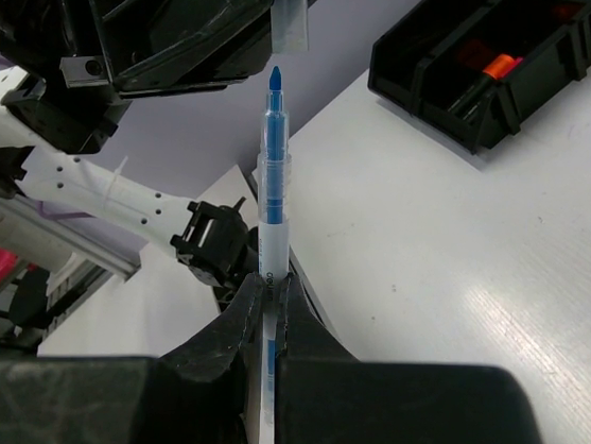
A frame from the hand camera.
Q1. Nearer to camera: pixel (212, 331), or pixel (474, 316)?
A1. pixel (212, 331)

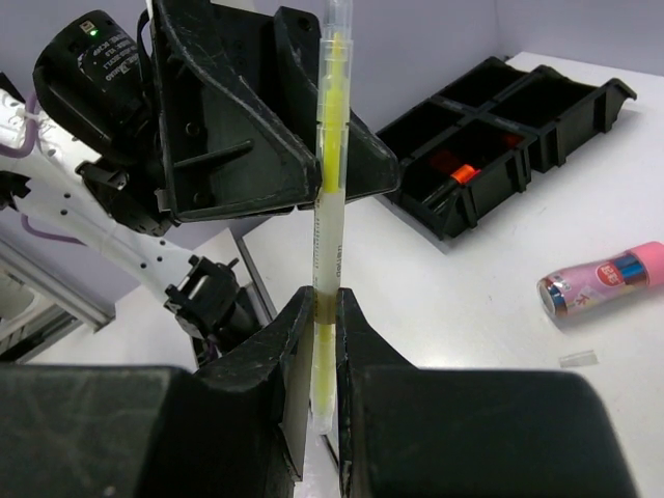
Q2. Nearer to camera: pixel (191, 149), or pixel (346, 104)?
A2. pixel (346, 104)

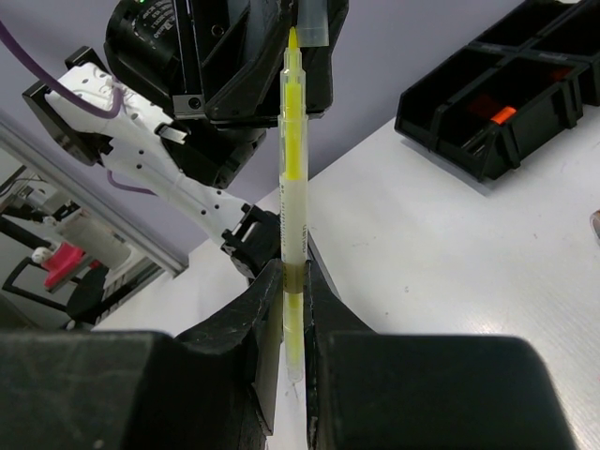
Q3. Nearer to camera: pixel (259, 367), or pixel (543, 267)?
A3. pixel (259, 367)

